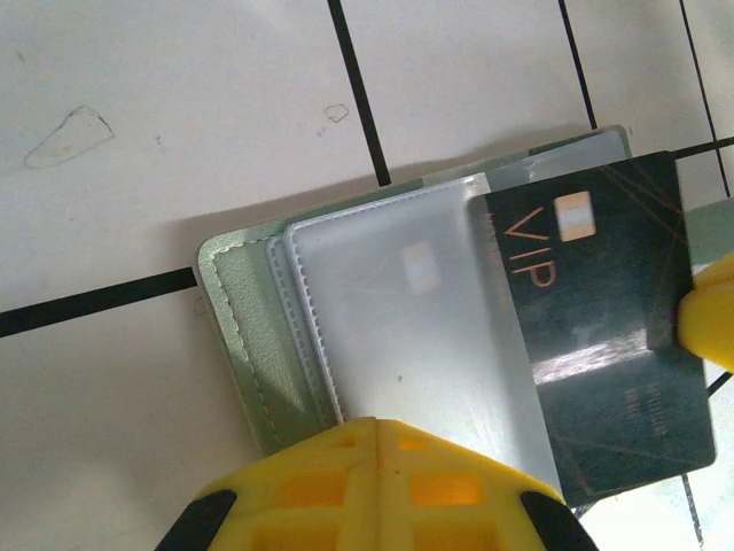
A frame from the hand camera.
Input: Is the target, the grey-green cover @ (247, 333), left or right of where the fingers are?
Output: The answer is left.
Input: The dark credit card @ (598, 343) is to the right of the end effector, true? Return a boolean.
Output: true
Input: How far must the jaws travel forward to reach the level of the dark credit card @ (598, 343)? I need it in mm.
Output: 24mm.
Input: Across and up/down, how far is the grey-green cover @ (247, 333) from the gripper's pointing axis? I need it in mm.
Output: The gripper should go 24mm to the left and 23mm up.
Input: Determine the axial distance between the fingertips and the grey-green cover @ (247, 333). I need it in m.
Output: About 0.006m along the axis.
